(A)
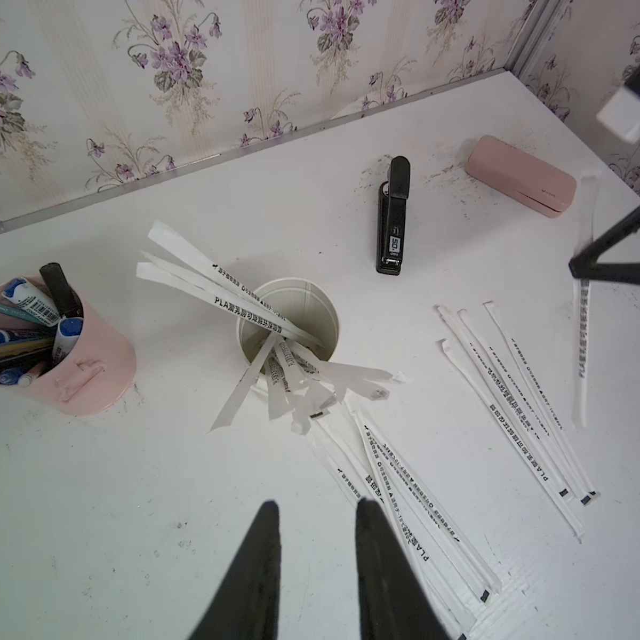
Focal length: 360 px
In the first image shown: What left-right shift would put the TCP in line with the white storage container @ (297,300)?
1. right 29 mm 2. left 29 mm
2.
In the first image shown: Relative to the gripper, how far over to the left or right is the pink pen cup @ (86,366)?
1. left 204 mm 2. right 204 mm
1.
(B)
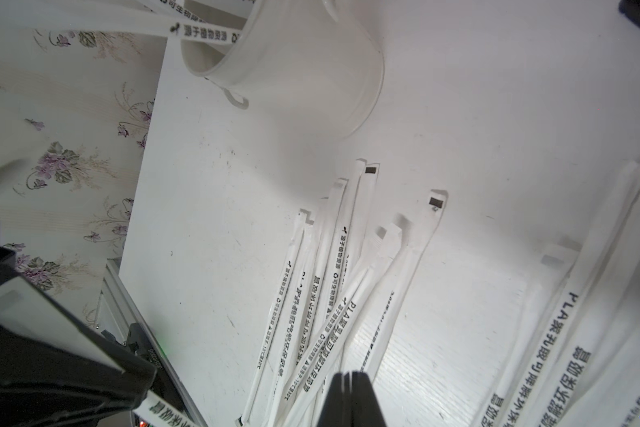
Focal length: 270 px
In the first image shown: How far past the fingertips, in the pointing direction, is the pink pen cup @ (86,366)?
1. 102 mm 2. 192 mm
2.
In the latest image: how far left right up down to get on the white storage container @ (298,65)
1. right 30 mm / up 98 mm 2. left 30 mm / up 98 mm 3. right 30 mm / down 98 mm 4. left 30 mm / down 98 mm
2.
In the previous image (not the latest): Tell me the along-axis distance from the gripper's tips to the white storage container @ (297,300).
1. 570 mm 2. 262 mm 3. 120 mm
2.
